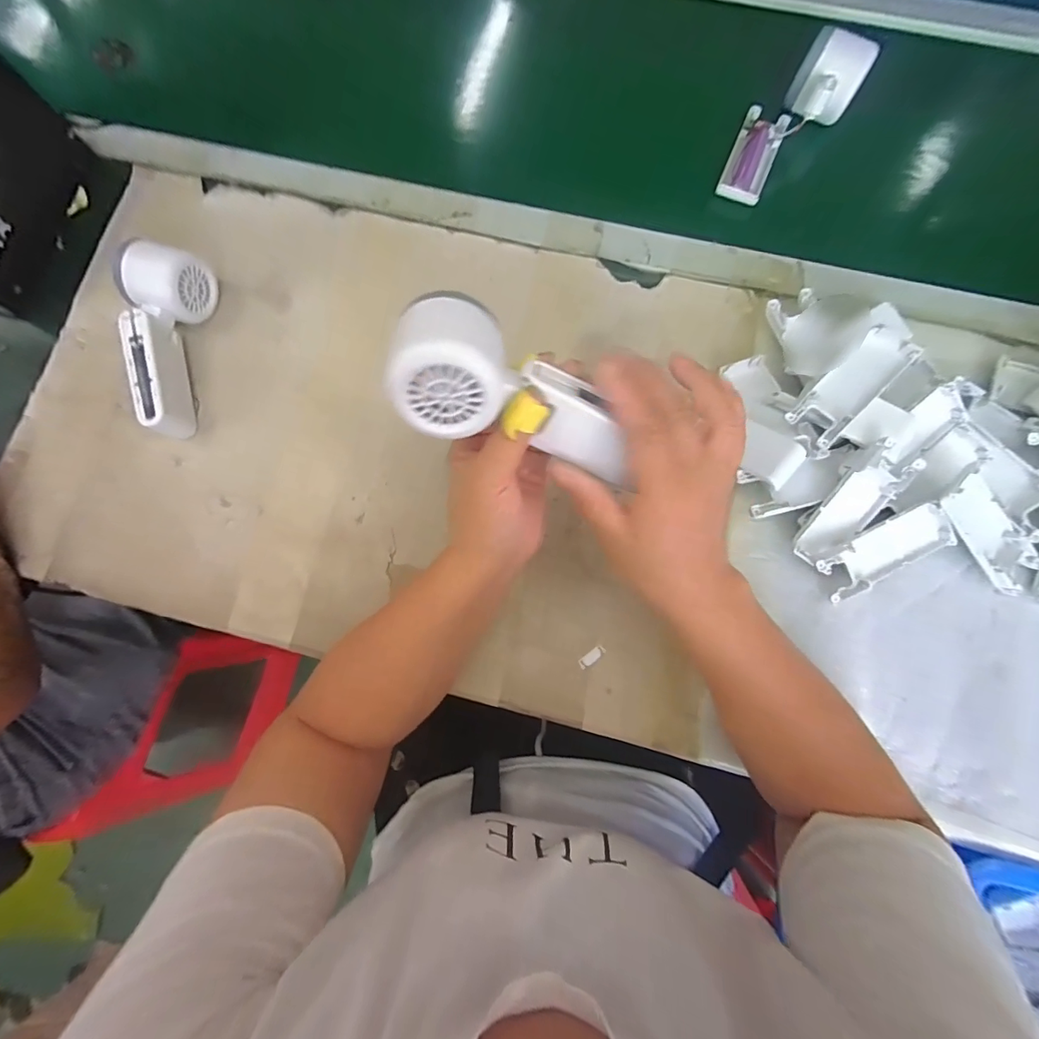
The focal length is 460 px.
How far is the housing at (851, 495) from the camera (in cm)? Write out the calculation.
Edges: (806, 562), (912, 455)
True size ≈ 11.6 cm
Size in the image = sqrt((912 - 806)^2 + (562 - 455)^2) = 151 px
Distance = focal length * true size / size in the image = 460 * 11.6 / 151 = 35.3 cm
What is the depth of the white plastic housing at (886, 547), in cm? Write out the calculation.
Edges: (816, 570), (939, 507)
True size ≈ 10.5 cm
Size in the image = sqrt((939 - 816)^2 + (570 - 507)^2) = 138 px
Distance = focal length * true size / size in the image = 460 * 10.5 / 138 = 35.0 cm
